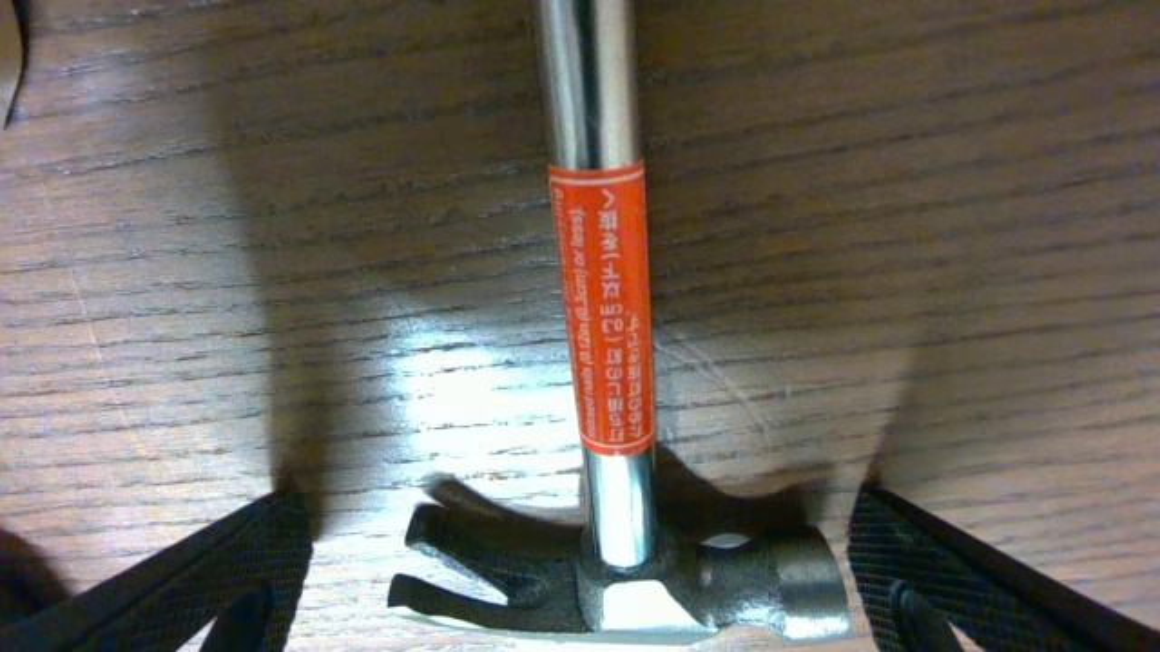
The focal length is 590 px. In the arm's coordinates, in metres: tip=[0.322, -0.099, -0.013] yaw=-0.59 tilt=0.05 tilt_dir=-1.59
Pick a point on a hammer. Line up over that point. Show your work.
Hammer: pixel (613, 580)
Where the gripper would land: (573, 539)
Offset right in the picture ≈ 0.006 m
Offset up in the picture ≈ 0.003 m
Picture right, in the arm's axes = (cos(yaw), sin(yaw)) = (cos(-0.59), sin(-0.59)) = (0.831, -0.556)
Picture up, in the arm's axes = (-sin(yaw), cos(yaw)) = (0.556, 0.831)
Move = offset right × picture right + offset up × picture up = 0.006 × (0.831, -0.556) + 0.003 × (0.556, 0.831) = (0.007, -0.001) m
Goal = tip + move = (0.322, -0.099) + (0.007, -0.001) = (0.329, -0.100) m
Distance to move = √(0.007² + (-0.001)²) = 0.007 m
Lined up before the move (within 0.02 m)? 0.007 < 0.02, so yes
